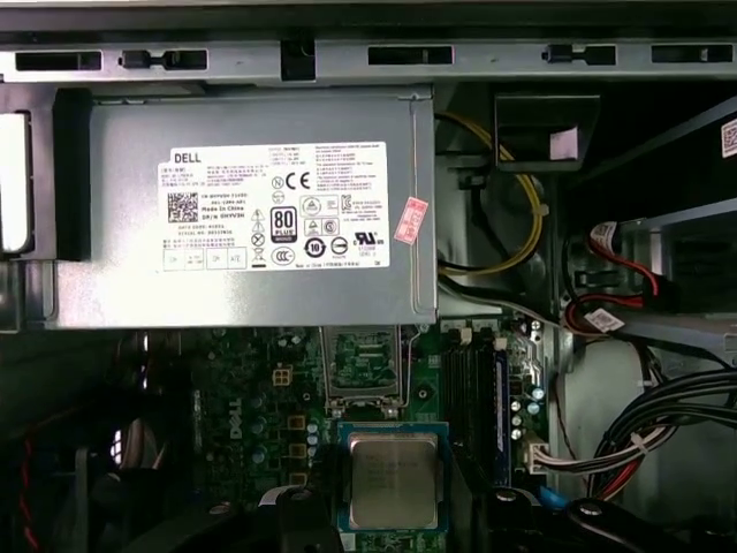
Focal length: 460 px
narrower than 0.02 m, the white sticker @ column 285, row 206?
[a] No
[b] Yes
[a]
Can you estimate how long the white sticker @ column 285, row 206 is?
[a] 0.113 m
[b] 0.077 m
[b]
What's the camera depth reading for the white sticker @ column 285, row 206?
[a] 0.273 m
[b] 0.154 m
[b]
